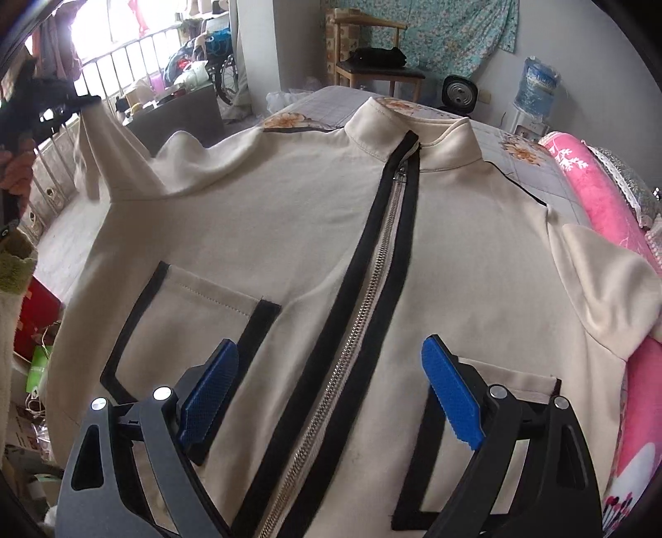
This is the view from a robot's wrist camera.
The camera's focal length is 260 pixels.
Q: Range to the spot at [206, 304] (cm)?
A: about 17.8 centimetres
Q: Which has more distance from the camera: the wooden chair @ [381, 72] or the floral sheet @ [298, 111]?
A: the wooden chair
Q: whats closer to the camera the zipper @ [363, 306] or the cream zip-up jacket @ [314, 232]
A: the zipper
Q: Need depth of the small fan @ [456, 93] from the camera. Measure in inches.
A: about 46.7 inches
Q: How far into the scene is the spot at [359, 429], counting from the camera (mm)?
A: about 130 millimetres
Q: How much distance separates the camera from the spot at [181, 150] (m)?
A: about 0.251 metres
